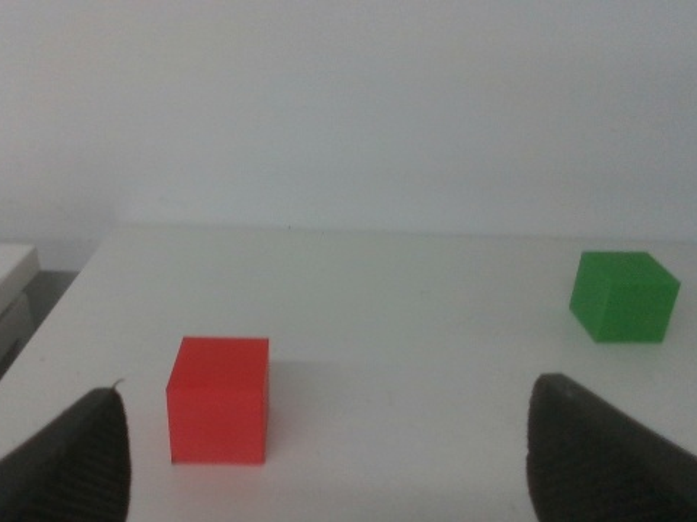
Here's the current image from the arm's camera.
<question>Side offset from my fingertips to the red cube near column 217, row 384? Answer in inches.</question>
<answer>Should be 2.0 inches to the left.</answer>
<question>Looking at this frame, should the TCP go left to align with the green cube near column 623, row 295?</question>
<answer>nope</answer>
<question>how far do the fingers have to go forward to get to the red cube near column 217, row 384
Answer in inches.</question>
<answer>It's 7.6 inches.</answer>
<question>Ignoring left-right and up-down, how far ahead of the fingers along the gripper's pointing direction is the green cube near column 623, row 295? Answer in inches.</question>
<answer>12.5 inches ahead.</answer>
